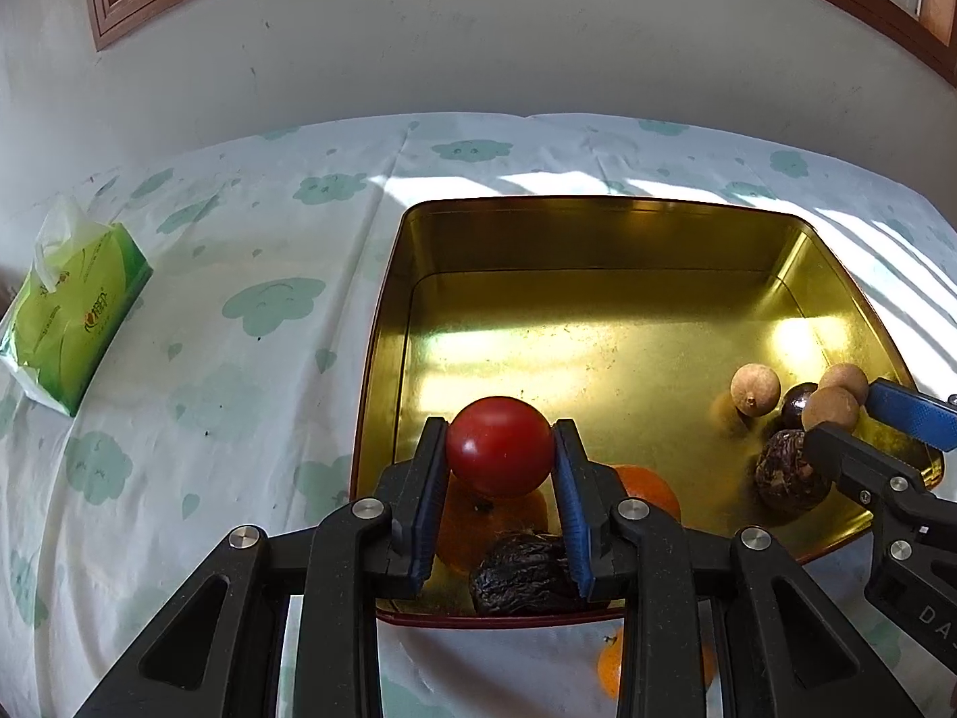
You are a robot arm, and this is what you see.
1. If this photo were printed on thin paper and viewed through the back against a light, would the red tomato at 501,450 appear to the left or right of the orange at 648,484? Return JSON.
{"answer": "right"}
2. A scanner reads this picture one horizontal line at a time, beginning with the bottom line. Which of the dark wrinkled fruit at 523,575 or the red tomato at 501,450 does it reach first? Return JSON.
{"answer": "the dark wrinkled fruit"}
